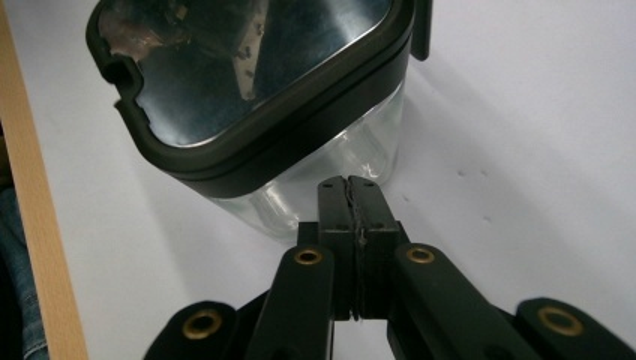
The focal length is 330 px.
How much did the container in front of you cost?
I can't tell from the photo.
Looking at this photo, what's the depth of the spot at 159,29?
Approx. 83 mm
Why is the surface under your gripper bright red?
It isn't red; the surface under my gripper is white or pale grey.
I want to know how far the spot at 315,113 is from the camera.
Approx. 73 mm
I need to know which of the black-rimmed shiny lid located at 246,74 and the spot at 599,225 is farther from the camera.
The spot at 599,225
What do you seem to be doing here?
I seem to be reaching toward a clear container with a dark-rimmed lid, perhaps to grasp or move it.
